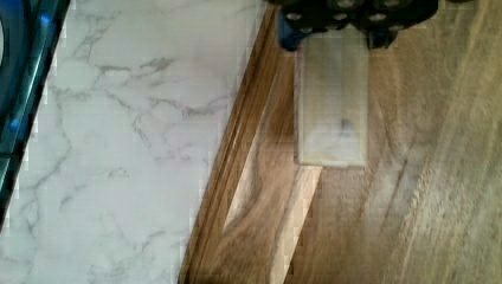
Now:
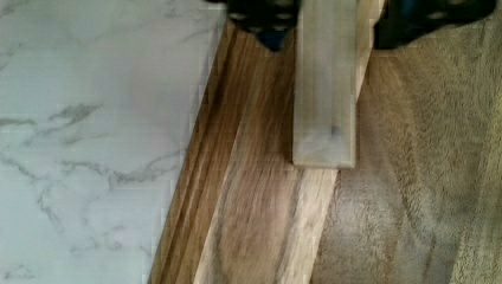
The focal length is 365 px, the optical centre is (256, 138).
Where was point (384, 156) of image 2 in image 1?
[376, 102]
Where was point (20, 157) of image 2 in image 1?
[120, 94]
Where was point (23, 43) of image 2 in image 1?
[121, 11]
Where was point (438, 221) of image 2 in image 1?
[410, 148]
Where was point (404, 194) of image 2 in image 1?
[387, 129]
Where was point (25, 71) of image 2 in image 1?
[123, 32]
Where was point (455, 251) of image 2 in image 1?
[419, 169]
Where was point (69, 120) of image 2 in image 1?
[154, 68]
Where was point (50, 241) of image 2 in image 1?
[140, 152]
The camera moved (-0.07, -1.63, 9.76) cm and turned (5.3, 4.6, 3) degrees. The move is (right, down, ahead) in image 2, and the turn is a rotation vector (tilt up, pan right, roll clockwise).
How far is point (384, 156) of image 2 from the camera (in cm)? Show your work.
In image 1: (376, 102)
Lens distortion: small
Corrected for the turn = (376, 102) rotated by (-5.3, -4.6, -3) degrees = (343, 131)
Disparity in x = 343 − 384 = -41 px
Pixels from centre = 343 − 256 = 87 px
Depth = (focal length × move right − pixels from centre × move ahead) ÷ disparity = (365 × (-0.07) − 87 × 9.76) ÷ (-41) = (-25.55 − 849.12) ÷ (-41) = -874.67 ÷ (-41) = 21.3 cm
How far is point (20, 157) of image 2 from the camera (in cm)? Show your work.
In image 1: (120, 94)
Lens distortion: small
Corrected for the turn = (120, 94) rotated by (-5.3, -4.6, -3) degrees = (85, 135)
Disparity in x = 85 − 20 = 65 px
Pixels from centre = 85 − 256 = -171 px
Depth = (focal length × move right − pixels from centre × move ahead) ÷ disparity = (365 × (-0.07) − (-171) × 9.76) ÷ 65 = (-25.55 − (-1668.96)) ÷ 65 = 1643.41 ÷ 65 = 25.3 cm
